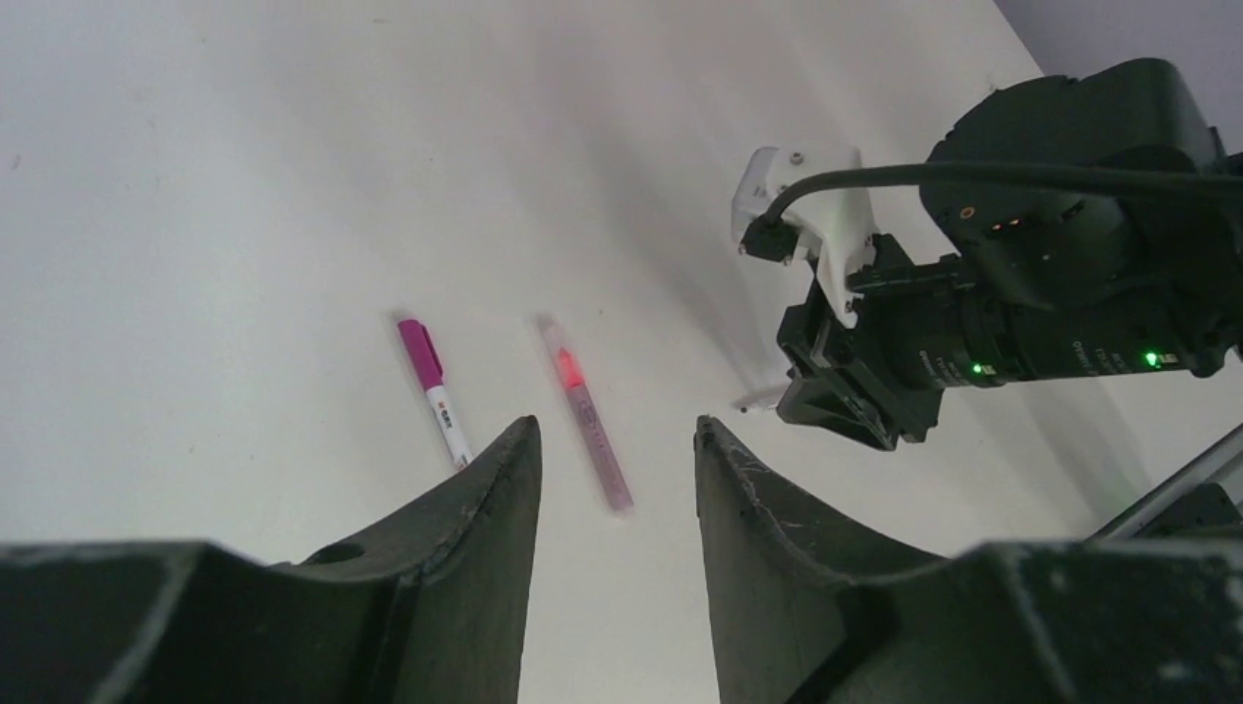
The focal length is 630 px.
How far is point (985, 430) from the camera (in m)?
0.466
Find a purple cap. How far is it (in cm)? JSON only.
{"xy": [417, 338], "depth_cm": 35.0}
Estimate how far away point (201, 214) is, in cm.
34.3
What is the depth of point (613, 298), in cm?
40.5
